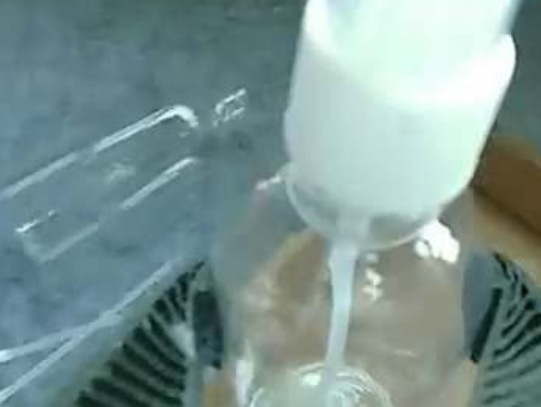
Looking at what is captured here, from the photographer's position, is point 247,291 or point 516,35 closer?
point 247,291

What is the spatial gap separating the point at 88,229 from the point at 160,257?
37 mm

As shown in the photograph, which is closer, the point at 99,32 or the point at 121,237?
the point at 121,237

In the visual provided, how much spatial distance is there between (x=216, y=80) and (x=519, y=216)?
6.69 inches

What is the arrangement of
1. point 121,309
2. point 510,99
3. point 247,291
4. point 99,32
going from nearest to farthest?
point 247,291
point 121,309
point 510,99
point 99,32

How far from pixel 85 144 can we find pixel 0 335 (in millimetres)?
97

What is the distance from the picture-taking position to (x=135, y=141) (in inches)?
13.95

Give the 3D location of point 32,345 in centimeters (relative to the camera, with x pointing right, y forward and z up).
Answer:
(-9.3, 30.4, -5.5)

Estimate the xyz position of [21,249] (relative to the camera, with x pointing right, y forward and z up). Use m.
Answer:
(-0.107, 0.329, -0.019)

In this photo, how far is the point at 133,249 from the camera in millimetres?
321

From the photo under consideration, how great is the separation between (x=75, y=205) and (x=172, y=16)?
127mm

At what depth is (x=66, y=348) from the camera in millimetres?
301

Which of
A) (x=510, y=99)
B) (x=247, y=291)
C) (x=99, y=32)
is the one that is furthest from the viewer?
(x=99, y=32)

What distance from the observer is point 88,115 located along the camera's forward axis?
368 millimetres

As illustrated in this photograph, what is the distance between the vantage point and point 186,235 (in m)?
0.321

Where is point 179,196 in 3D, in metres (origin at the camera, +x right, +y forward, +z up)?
(-0.042, 0.333, 0.004)

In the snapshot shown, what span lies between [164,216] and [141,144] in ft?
0.148

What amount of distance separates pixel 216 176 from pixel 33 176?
0.086 m

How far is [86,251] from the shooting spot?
0.324 metres

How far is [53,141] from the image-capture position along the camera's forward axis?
361 mm

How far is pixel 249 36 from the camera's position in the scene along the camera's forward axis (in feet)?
1.263

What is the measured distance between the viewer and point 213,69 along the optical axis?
0.375 metres

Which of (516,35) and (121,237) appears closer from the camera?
(121,237)
